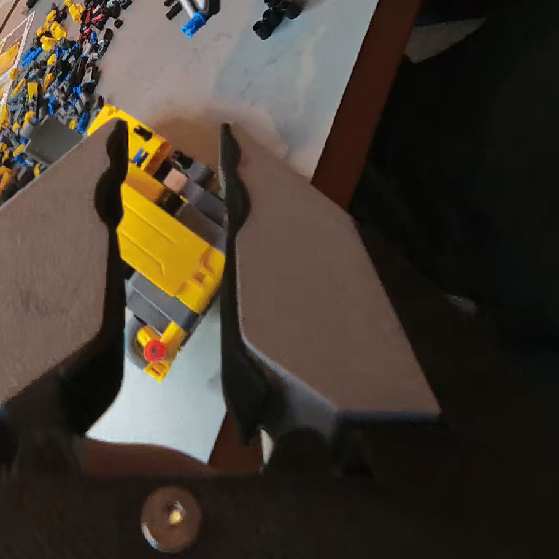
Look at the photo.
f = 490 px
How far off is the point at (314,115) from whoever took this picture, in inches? 9 in.
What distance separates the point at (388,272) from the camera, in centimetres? 9 cm.
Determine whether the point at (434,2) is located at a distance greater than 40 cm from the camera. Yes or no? Yes.
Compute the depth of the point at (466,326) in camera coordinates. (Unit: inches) 3 in.
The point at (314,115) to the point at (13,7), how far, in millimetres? 613 mm.
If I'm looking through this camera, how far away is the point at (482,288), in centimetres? 30 cm.
